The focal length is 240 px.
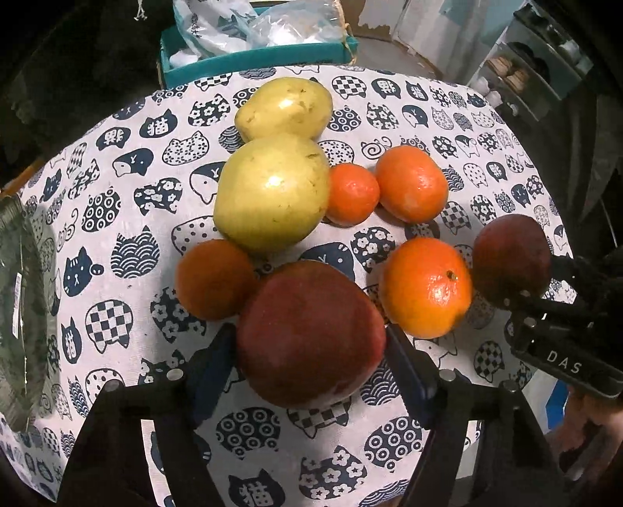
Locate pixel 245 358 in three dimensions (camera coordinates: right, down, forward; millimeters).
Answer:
(-26, 38, 89)

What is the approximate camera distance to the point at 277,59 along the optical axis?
0.284 m

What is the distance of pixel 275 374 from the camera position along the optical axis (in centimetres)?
8.1

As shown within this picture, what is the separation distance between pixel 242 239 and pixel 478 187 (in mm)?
267

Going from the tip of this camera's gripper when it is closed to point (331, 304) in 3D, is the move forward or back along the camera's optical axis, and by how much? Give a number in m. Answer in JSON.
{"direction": "back", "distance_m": 0.041}

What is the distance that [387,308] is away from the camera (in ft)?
0.466

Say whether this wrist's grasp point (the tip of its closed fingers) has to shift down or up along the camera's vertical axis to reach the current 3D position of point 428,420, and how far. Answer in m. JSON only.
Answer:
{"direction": "down", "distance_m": 0.017}

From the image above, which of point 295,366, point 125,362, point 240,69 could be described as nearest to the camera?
point 295,366

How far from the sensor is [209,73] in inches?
10.05

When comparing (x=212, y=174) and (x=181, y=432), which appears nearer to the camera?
(x=181, y=432)

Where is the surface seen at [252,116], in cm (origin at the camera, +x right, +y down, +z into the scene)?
(-3.9, -10.1, 13.8)

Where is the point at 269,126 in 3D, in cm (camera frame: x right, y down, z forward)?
(-2.7, -9.2, 14.1)

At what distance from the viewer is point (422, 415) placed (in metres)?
0.062

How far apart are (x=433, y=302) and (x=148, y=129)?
26.8 cm

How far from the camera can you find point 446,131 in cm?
23.8

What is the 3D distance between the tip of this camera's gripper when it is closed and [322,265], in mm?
42

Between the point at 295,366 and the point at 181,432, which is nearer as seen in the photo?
the point at 181,432

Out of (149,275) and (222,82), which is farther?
(222,82)

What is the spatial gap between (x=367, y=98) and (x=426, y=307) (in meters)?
0.228

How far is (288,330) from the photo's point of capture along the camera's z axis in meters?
0.084

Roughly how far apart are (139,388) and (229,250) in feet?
0.262

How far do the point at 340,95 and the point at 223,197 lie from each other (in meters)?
0.189

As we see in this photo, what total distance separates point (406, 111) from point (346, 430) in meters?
0.316

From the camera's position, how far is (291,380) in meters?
0.081

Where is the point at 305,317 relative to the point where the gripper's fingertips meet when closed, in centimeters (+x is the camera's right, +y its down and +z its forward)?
(-0.1, -1.5, -4.5)

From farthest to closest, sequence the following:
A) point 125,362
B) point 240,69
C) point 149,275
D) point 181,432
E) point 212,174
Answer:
point 240,69 → point 212,174 → point 149,275 → point 125,362 → point 181,432

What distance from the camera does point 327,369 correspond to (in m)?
0.082
